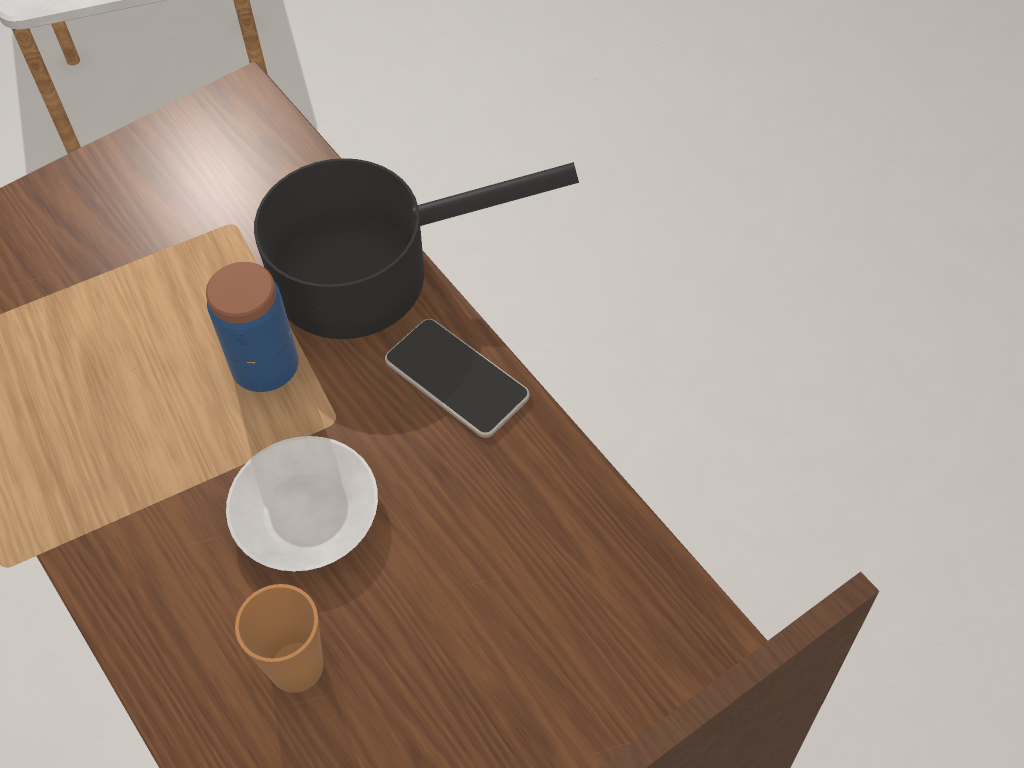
The point at x=807, y=516 is how far from the camera?
A) 0.23 metres
B) 0.50 metres
C) 1.05 metres
D) 2.23 metres
-> D
How far away does the cup at x=281, y=634 sit from the point where this was shot?
A) 0.81 metres
B) 0.37 metres
C) 0.54 metres
D) 1.20 metres
-> D
Say whether the phone at x=457, y=377 is located less than 0.6 metres from the camera that shot this.
A) Yes
B) No
-> B
